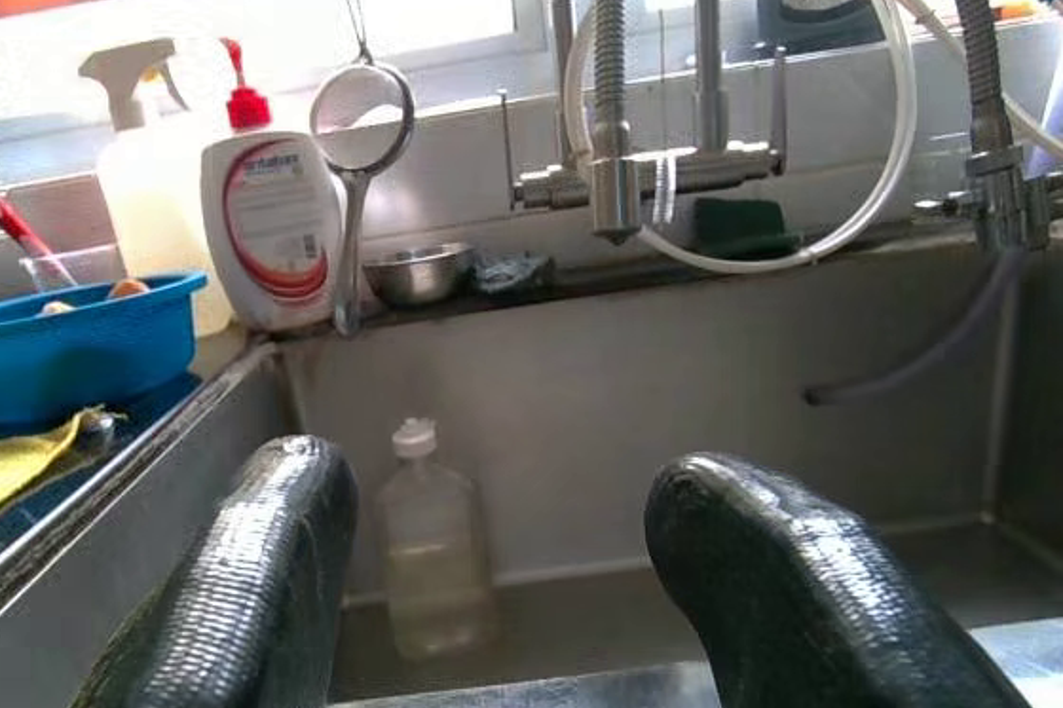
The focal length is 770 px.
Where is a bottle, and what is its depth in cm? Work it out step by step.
Pixel: (437, 572)
Edge pixels: (384, 544), (482, 528)
Size in pixels = sqrt((482 - 384)^2 + (544 - 528)^2) = 99 px
Real size: about 7.0 cm
Distance = focal length * real size / size in pixels = 770 * 7.0 / 99 = 54.4 cm
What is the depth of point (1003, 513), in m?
0.566
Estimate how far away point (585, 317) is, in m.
0.541
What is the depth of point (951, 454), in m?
0.571
